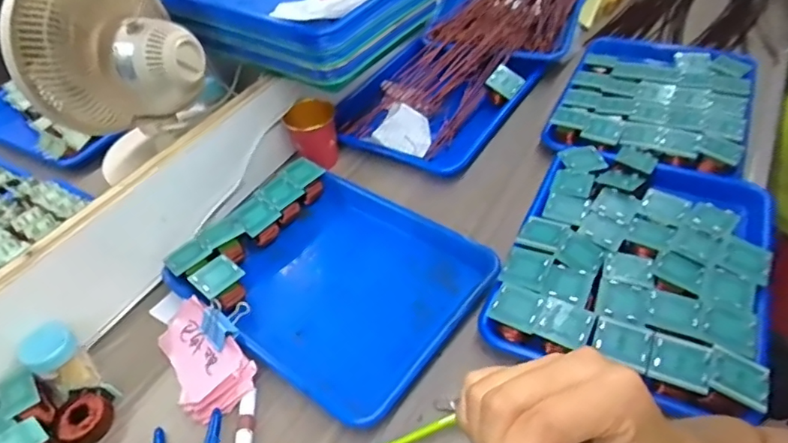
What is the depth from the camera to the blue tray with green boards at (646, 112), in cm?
75.9
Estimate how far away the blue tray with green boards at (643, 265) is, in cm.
56.3
